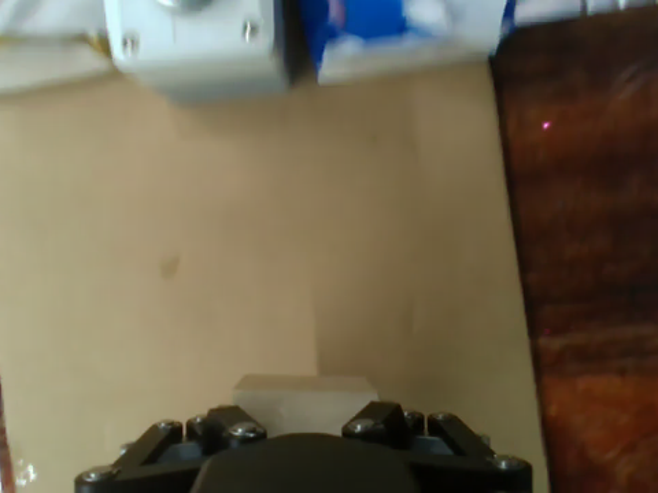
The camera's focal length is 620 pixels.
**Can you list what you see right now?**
I see my black gripper with a pale block by its jaws, a tan cardboard-like sheet, a light grey box with screws, a blue and white item, and a dark brown wood-like surface.

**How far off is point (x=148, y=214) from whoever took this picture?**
about 34.1 cm

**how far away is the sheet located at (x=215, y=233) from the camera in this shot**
about 33.9 cm

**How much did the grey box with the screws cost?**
I can't tell what the grey box cost just from looking at it.

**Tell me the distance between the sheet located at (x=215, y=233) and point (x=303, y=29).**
about 12.0 cm

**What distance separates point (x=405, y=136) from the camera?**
about 33.5 cm

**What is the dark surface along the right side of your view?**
It's a dark reddish-brown surface that looks like polished wood.

